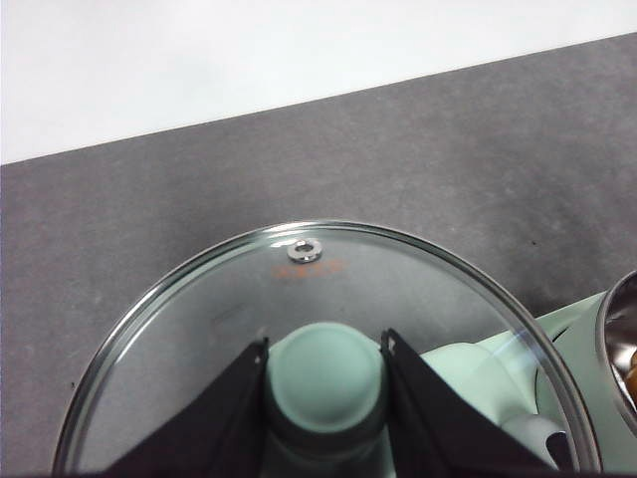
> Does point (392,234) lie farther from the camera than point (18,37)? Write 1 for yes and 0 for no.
0
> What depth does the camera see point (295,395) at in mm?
approx. 99 mm
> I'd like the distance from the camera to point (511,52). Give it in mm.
approx. 676 mm
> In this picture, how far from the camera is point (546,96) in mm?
approx. 630 mm
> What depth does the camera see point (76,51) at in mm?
approx. 423 mm
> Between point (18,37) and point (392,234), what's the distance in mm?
approx. 403 mm
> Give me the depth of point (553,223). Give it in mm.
approx. 500 mm
